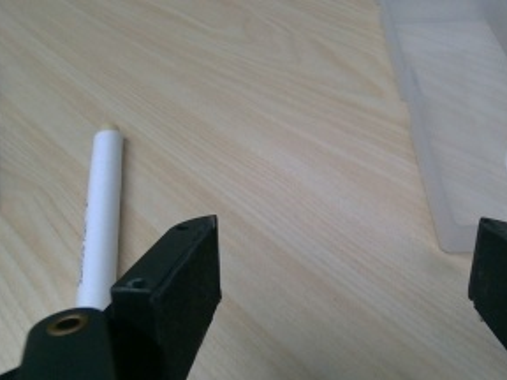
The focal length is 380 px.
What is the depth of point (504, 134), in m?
0.19
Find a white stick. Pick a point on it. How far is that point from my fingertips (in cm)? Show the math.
Where the fingertips would meet: pixel (337, 240), depth ≈ 11.2 cm
White stick: pixel (104, 180), depth ≈ 16.6 cm
Forward = object depth - fingertip depth = 16.6 - 11.2 = 5.4 cm
Right of the fingertips ≈ -9.7 cm
Down from the fingertips ≈ -2.2 cm
Total distance = sqrt(forward^2 + right^2 + down^2) = sqrt(5.4^2 + (-9.7)^2 + (-2.2)^2) = 11.3 cm
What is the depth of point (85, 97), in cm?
21.7
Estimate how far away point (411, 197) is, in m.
0.17
